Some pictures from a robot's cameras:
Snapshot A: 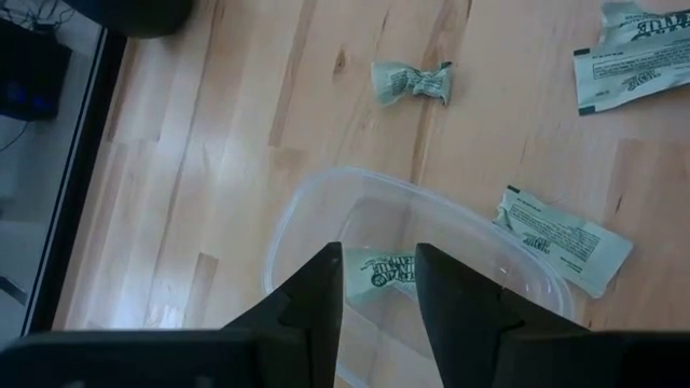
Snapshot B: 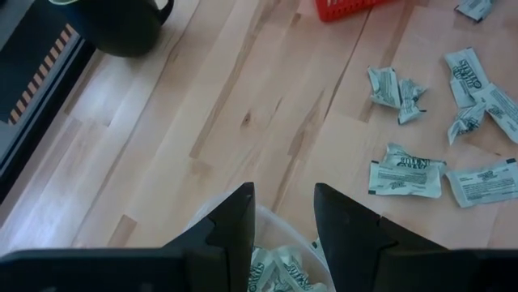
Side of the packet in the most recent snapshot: right.
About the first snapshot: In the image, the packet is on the right.
